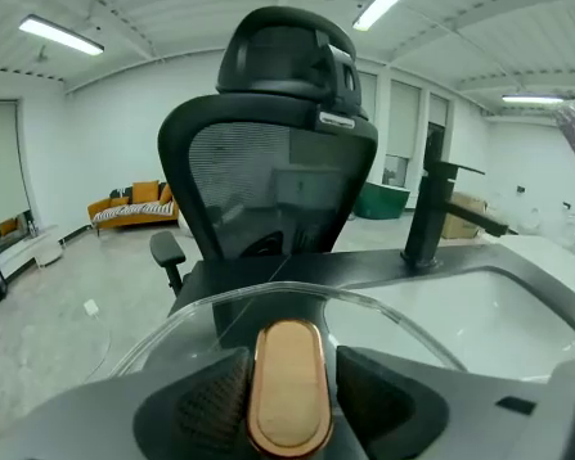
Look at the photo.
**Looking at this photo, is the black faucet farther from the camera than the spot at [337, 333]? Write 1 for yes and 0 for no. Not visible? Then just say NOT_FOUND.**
1

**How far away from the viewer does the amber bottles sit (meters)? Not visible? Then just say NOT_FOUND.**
NOT_FOUND

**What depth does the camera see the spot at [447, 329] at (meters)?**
0.175 metres

